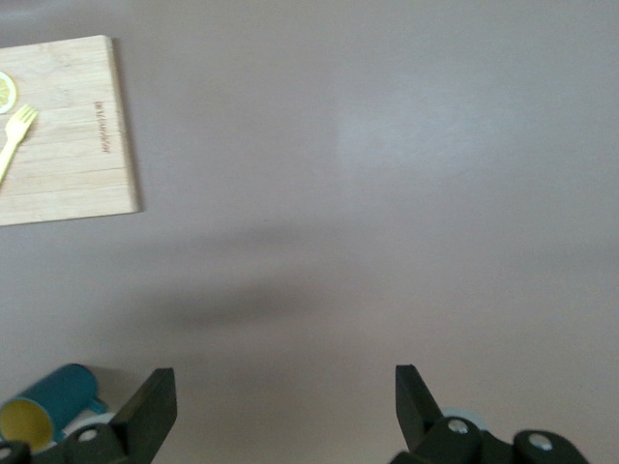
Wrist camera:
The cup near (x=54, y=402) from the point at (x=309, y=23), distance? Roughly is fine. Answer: 621 mm
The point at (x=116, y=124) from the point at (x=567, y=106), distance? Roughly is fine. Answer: 598 mm
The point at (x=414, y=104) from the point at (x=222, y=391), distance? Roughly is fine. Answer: 502 mm
